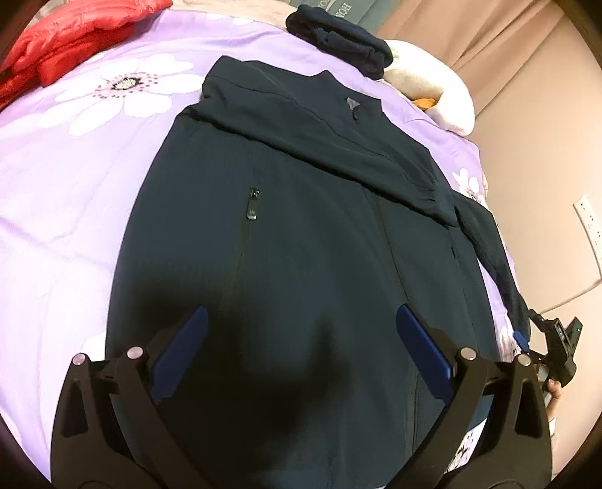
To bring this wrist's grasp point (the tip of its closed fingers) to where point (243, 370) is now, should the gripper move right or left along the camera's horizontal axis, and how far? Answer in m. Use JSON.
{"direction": "left", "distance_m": 0.038}

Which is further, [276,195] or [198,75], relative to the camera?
[198,75]

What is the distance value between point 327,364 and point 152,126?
0.30 meters

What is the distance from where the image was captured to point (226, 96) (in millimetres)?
242

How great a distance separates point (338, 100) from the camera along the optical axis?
405 mm

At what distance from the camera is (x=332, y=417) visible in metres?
0.14

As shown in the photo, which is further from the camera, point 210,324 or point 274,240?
point 274,240

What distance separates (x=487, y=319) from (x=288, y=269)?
0.35m

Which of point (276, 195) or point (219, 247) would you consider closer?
point (219, 247)

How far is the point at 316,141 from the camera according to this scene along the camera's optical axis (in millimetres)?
276

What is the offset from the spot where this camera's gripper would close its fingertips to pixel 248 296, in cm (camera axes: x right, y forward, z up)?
(-3.8, 2.9, -0.7)

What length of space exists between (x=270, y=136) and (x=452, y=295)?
0.31 metres

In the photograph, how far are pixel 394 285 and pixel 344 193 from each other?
118 millimetres

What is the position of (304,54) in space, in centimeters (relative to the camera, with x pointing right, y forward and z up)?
(0.6, 44.5, 46.4)

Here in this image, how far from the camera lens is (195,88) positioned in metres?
0.27

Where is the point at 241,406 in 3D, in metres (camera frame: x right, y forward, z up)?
(-0.039, 0.119, -0.109)

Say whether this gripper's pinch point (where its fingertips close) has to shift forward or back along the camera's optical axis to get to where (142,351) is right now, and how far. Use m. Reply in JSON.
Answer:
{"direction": "back", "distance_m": 0.068}

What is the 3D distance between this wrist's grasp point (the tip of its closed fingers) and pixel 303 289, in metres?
0.05

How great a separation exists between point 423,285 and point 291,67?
53.4cm

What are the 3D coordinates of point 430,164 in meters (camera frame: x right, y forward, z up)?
(0.290, 0.446, 0.170)

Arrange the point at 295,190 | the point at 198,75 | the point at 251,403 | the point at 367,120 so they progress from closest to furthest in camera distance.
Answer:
1. the point at 251,403
2. the point at 295,190
3. the point at 198,75
4. the point at 367,120

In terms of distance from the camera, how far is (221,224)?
0.18 metres

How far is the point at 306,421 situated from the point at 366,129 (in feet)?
1.50

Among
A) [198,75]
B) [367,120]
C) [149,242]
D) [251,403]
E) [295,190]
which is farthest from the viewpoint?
[367,120]

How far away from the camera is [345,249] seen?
22.0 cm

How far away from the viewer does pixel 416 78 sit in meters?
0.56

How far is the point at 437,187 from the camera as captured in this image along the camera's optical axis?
0.39 m
